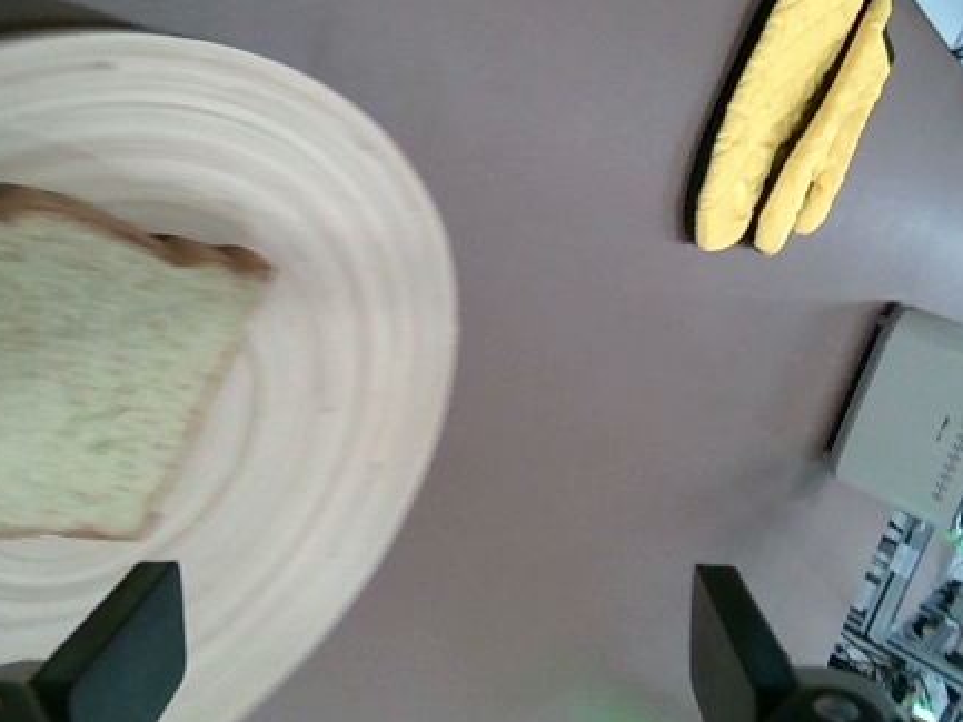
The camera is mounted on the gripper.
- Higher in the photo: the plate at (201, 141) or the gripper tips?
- The plate at (201, 141).
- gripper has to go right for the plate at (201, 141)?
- No.
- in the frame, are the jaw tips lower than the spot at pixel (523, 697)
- No.
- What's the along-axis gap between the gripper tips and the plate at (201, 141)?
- 0.132 meters.
